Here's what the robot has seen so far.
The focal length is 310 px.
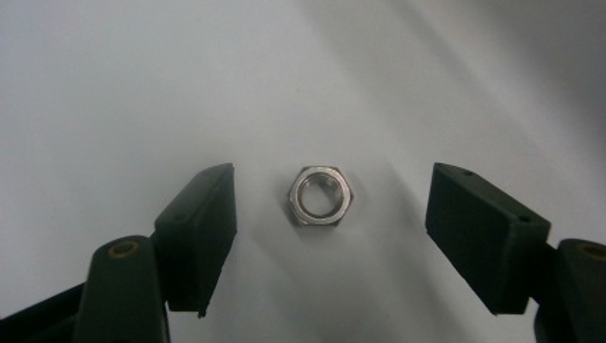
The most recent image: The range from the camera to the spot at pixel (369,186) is 0.12 metres.
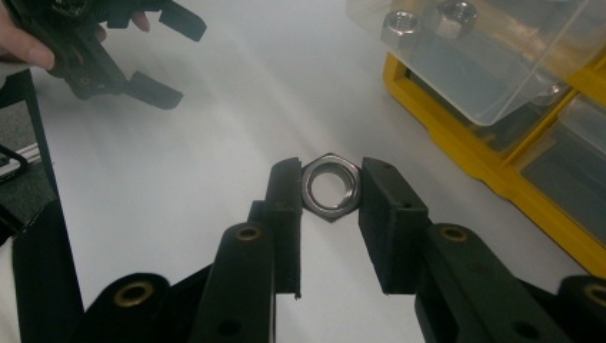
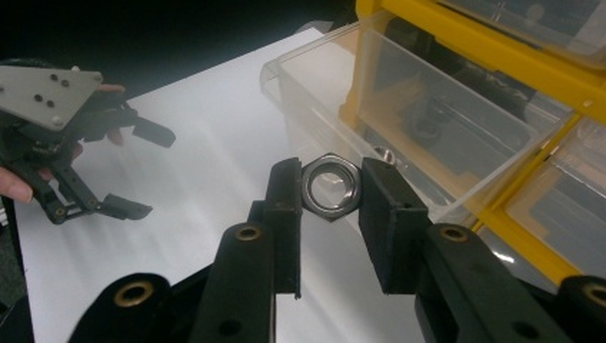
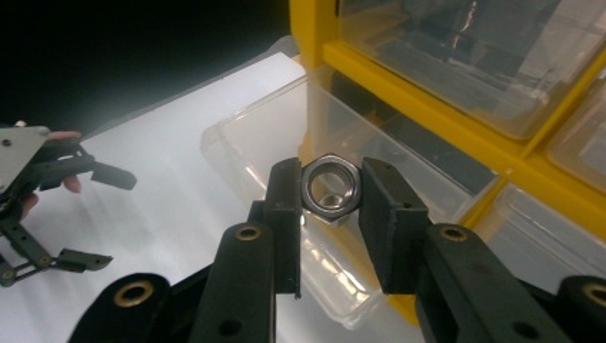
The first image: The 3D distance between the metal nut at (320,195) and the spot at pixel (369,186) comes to 0.02 metres.
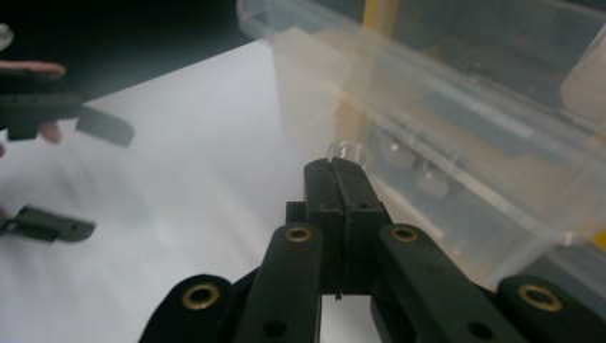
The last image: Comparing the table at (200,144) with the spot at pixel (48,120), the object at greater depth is the table at (200,144).
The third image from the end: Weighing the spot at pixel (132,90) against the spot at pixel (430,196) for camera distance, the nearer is the spot at pixel (430,196).
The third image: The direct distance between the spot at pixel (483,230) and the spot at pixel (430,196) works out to 0.04 metres.
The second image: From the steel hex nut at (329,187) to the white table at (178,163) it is 0.23 metres.
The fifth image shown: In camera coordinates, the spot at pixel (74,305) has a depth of 0.23 metres.
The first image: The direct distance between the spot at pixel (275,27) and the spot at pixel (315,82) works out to 0.03 metres.
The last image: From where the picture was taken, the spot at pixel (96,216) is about 0.28 metres away.
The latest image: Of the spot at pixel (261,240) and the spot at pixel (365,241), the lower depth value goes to the spot at pixel (365,241).
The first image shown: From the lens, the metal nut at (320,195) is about 0.12 metres away.
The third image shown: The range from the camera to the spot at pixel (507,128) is 0.15 metres.
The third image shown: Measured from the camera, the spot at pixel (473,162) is 0.19 metres away.
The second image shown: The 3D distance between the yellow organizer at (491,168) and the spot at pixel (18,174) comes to 1.42 metres.
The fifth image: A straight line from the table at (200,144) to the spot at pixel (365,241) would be 0.29 metres long.
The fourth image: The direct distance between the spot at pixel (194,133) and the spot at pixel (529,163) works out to 0.41 metres.
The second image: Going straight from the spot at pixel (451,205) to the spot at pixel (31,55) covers 0.33 metres.
